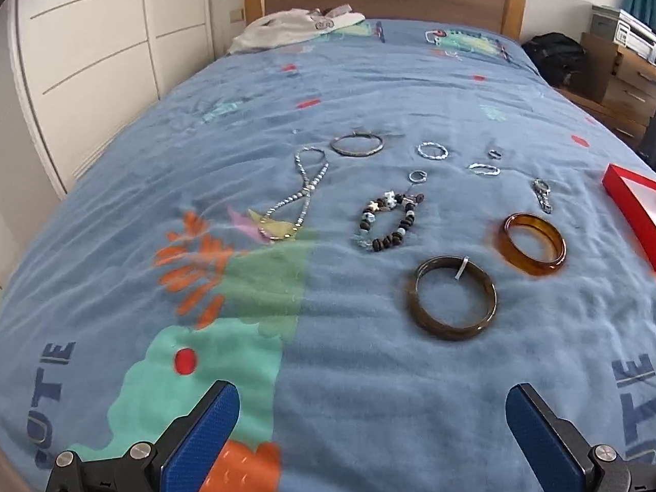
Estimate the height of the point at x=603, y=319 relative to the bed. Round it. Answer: 0 cm
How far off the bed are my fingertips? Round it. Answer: 7 cm
